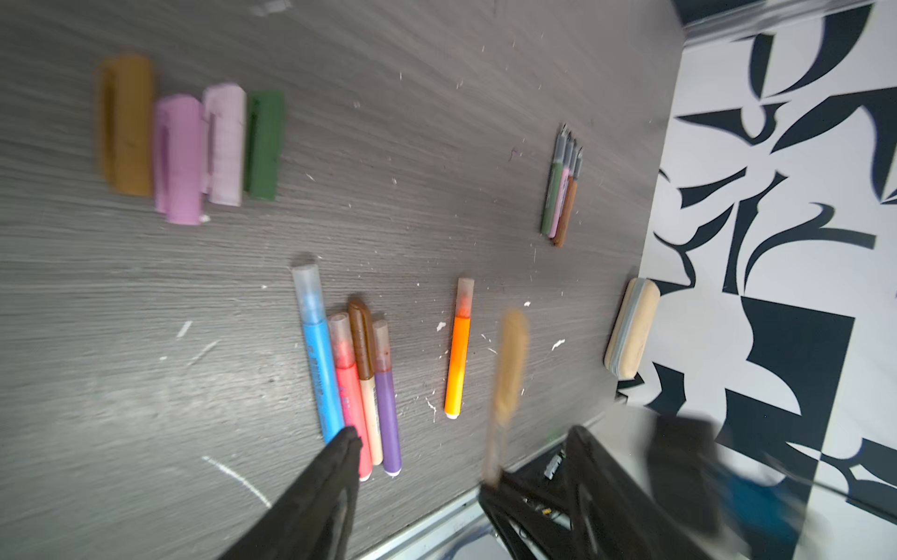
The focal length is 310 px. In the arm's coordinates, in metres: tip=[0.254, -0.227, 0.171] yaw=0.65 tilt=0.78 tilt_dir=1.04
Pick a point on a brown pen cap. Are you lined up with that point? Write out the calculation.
Brown pen cap: at (359, 313)
Going straight down, the gripper lands at: (297, 316)
Error right in the image ≈ 0.040 m
Error up in the image ≈ -0.007 m
Image right, in the arm's axes = (cos(yaw), sin(yaw)) = (cos(0.65), sin(0.65)) = (0.796, 0.605)
Image up, in the arm's axes = (-sin(yaw), cos(yaw)) = (-0.605, 0.796)
Move = error right × image right + error up × image up = 0.040 × (0.796, 0.605) + (-0.007) × (-0.605, 0.796) = (0.036, 0.019) m
Target = tip + move = (0.254, -0.227) + (0.036, 0.019) = (0.290, -0.208) m
Distance to move = √(0.036² + 0.019²) = 0.041 m
Lined up (within 0.02 m)? 0.041 ≥ 0.02, so no
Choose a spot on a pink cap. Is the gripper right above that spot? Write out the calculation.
Pink cap: at (179, 109)
Going straight down, the gripper lands at: (297, 316)
Error right in the image ≈ -0.044 m
Error up in the image ≈ 0.109 m
Image right, in the arm's axes = (cos(yaw), sin(yaw)) = (cos(0.65), sin(0.65)) = (0.796, 0.605)
Image up, in the arm's axes = (-sin(yaw), cos(yaw)) = (-0.605, 0.796)
Move = error right × image right + error up × image up = -0.044 × (0.796, 0.605) + 0.109 × (-0.605, 0.796) = (-0.101, 0.060) m
Target = tip + move = (0.254, -0.227) + (-0.101, 0.060) = (0.153, -0.167) m
Distance to move = √((-0.101)² + 0.060²) = 0.117 m
Lined up (within 0.02 m)? 0.117 ≥ 0.02, so no
